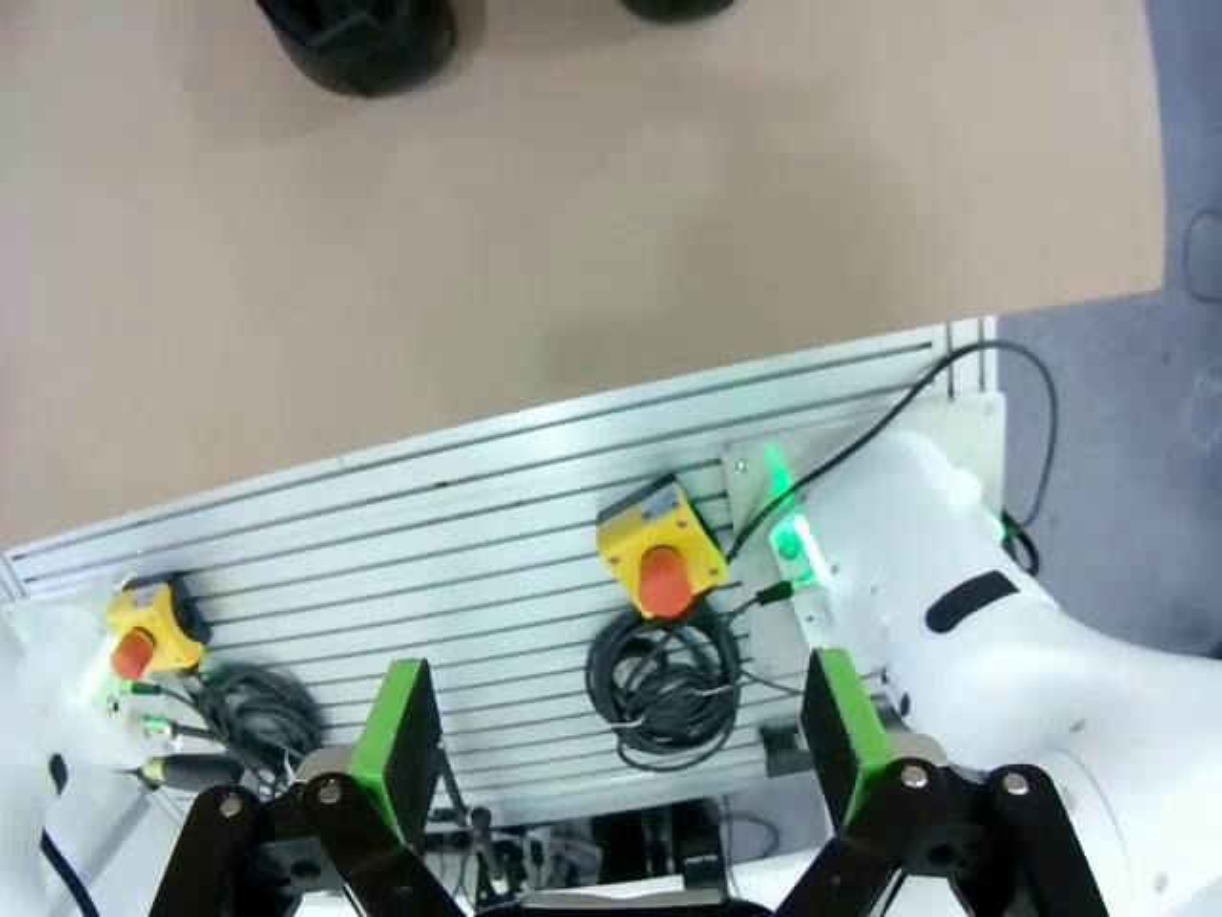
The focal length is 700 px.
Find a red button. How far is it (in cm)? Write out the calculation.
Pixel: (669, 593)
Edge pixels: (640, 582), (690, 582)
Size in pixels = 690 - 640 = 50 px
Real size ≈ 3.4 cm
Depth = focal length × real size / size in pixels = 700 × 3.4 / 50 = 47.6 cm
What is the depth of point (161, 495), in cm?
38.1
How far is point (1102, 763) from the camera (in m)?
0.242
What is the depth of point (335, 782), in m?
0.098
